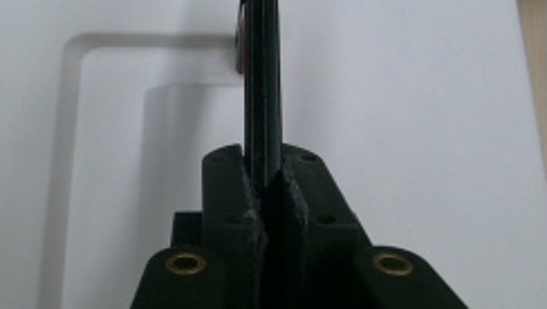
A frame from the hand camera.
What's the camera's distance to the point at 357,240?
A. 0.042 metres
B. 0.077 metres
B
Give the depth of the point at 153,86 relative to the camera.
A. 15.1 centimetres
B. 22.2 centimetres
A
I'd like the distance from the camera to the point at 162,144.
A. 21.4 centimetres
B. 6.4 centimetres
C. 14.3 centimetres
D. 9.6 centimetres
C
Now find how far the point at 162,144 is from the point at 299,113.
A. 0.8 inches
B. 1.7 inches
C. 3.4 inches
B
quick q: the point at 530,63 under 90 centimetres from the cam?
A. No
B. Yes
B
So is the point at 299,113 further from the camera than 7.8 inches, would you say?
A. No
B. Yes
A
